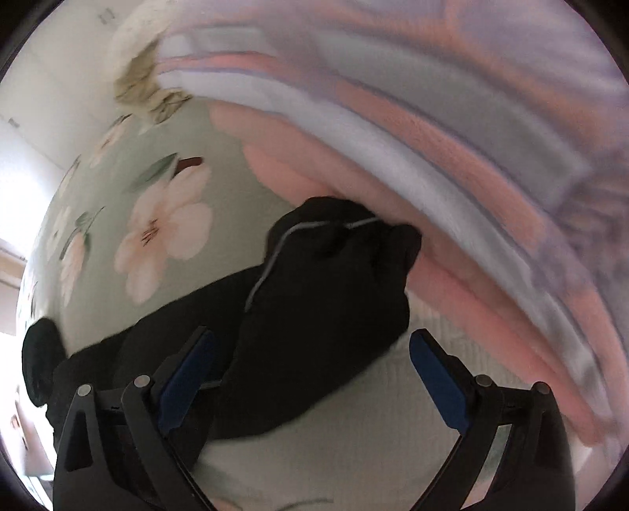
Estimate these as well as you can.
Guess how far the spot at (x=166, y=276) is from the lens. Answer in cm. 27.3 centimetres
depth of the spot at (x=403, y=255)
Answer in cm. 10.8 centimetres
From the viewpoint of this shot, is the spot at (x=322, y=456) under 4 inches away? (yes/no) no
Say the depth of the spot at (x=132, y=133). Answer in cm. 41.6 centimetres
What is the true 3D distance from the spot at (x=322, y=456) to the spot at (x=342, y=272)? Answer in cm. 17.7 centimetres
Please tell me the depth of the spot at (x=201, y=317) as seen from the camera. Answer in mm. 206 millimetres
